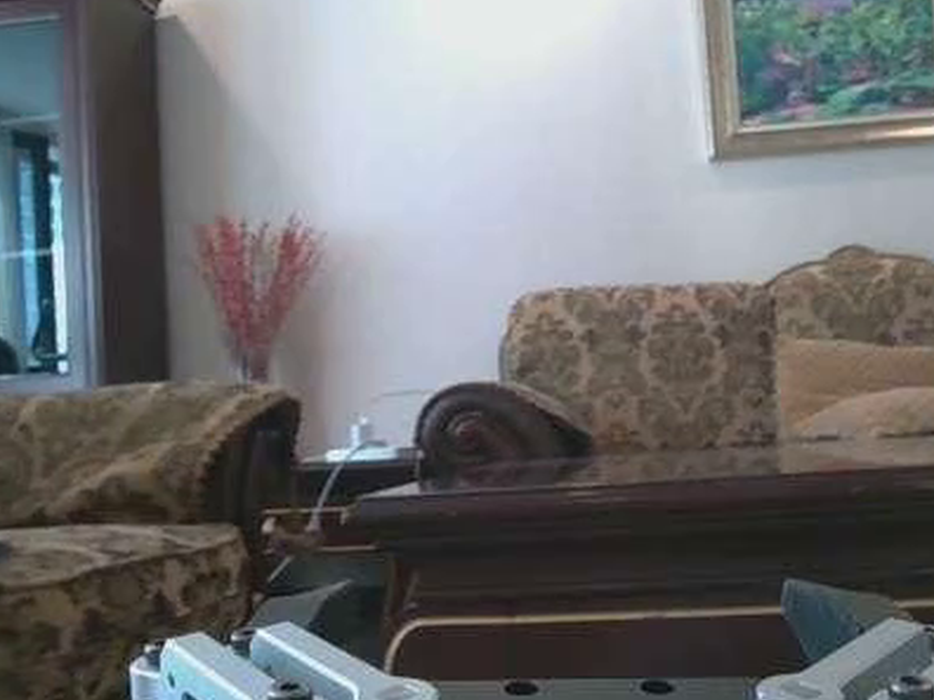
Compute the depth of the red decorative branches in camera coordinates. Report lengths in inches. approximately 115.8 inches
